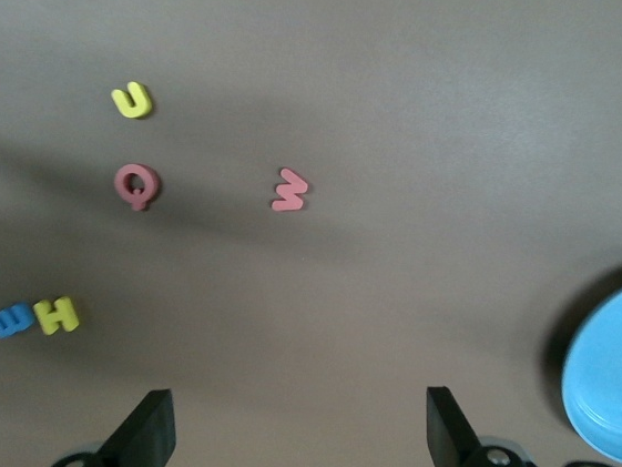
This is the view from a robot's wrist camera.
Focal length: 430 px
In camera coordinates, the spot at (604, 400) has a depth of 37.8 centimetres.
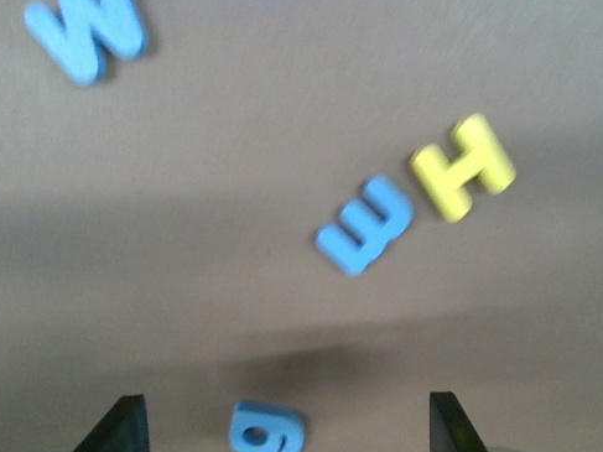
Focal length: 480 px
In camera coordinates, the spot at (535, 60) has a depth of 18.5 centimetres.
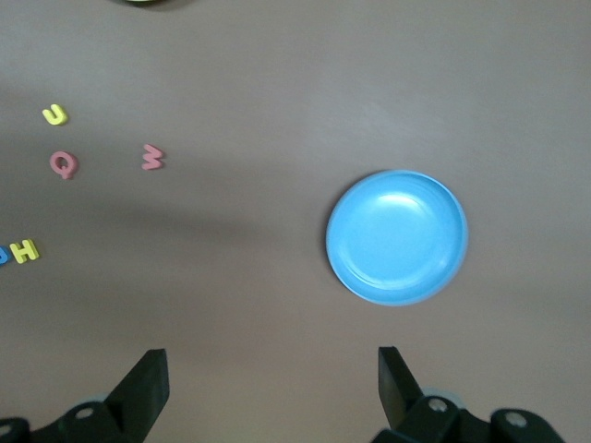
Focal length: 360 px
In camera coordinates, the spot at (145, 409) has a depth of 12.6 centimetres.
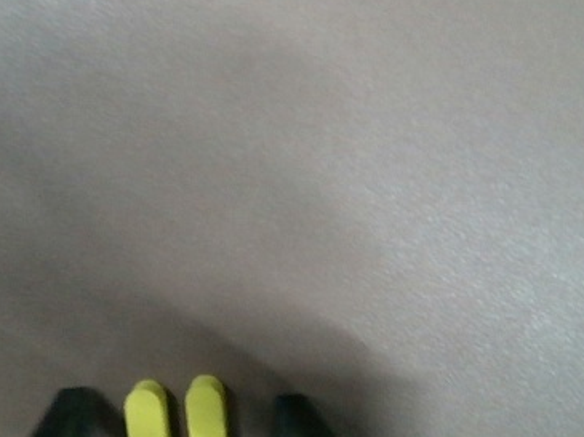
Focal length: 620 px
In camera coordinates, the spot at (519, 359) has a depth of 15.5 centimetres.
